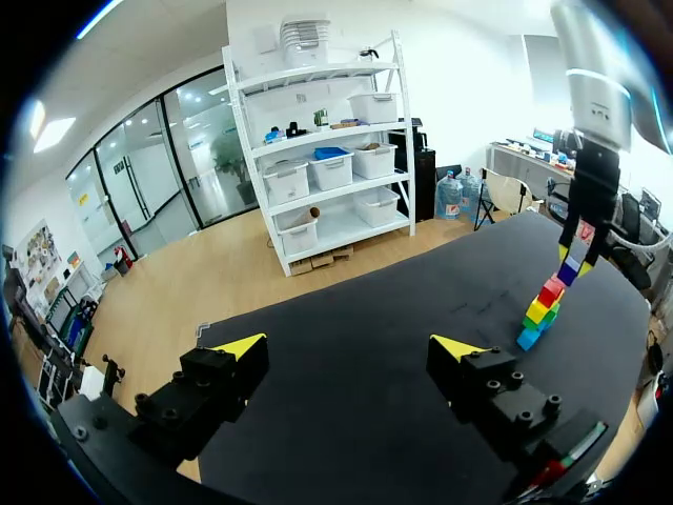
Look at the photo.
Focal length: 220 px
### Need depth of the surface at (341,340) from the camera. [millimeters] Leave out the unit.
369

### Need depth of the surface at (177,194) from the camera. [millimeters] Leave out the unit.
2419

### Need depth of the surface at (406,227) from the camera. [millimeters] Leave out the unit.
2006

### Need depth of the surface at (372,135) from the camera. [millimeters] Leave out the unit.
1747

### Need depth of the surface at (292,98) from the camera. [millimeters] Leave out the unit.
1394

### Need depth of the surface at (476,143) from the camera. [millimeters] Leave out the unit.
2092

